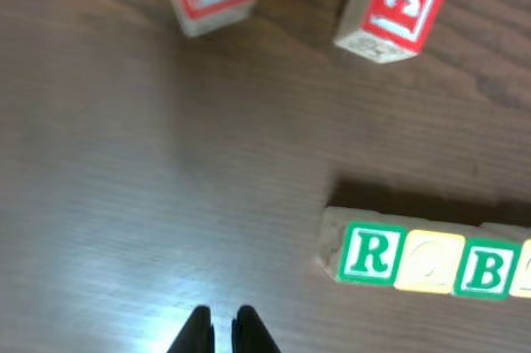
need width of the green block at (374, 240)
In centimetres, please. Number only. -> 2.8
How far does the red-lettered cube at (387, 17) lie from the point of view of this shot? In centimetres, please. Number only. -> 15.4
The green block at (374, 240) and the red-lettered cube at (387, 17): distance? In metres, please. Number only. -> 0.097
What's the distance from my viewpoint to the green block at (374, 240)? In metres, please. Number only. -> 0.174
